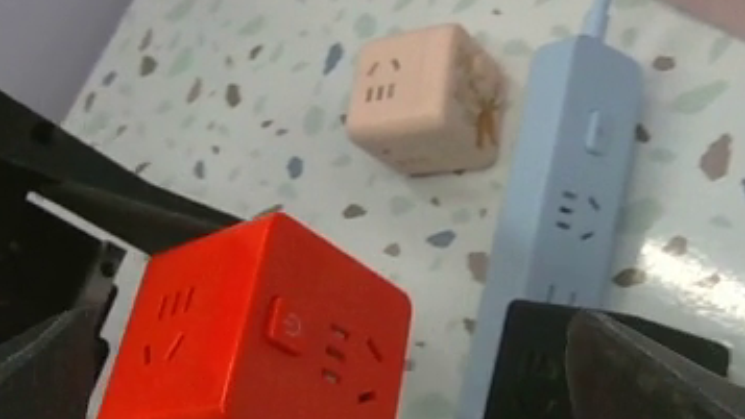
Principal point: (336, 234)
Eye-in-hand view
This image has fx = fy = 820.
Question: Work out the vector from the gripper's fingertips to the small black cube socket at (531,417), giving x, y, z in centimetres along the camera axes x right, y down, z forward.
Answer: [7.1, 4.8, 14.2]

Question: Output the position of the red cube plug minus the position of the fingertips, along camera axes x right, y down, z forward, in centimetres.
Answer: [-1.6, 1.2, 5.0]

